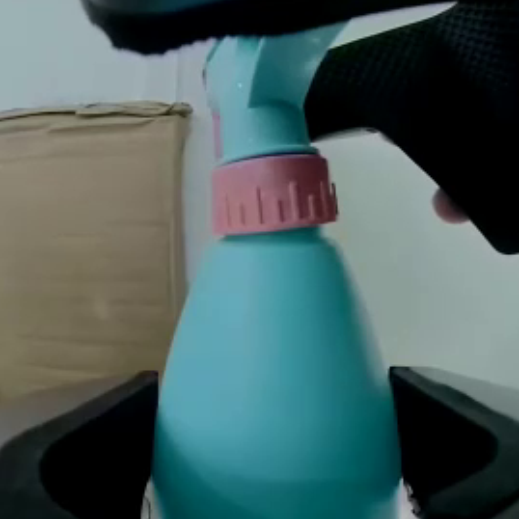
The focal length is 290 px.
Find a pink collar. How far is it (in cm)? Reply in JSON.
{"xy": [276, 195], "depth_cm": 6.3}
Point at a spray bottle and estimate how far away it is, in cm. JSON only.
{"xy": [276, 357], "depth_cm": 5.6}
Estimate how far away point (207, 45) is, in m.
0.172
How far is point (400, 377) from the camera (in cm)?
6.9
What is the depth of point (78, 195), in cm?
15.3
